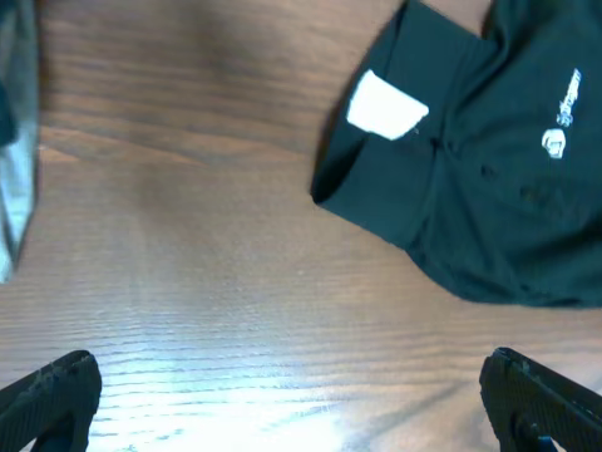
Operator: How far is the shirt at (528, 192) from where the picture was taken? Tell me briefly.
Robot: Somewhere near 35.0cm.
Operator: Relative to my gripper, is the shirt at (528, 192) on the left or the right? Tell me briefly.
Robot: Right, that's it.
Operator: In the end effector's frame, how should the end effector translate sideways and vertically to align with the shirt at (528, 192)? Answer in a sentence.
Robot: Shift 20.4cm to the right and 5.6cm down.
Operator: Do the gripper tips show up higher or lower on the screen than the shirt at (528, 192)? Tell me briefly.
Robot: The gripper tips are lower in the frame.
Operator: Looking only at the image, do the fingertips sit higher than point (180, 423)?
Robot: Yes.
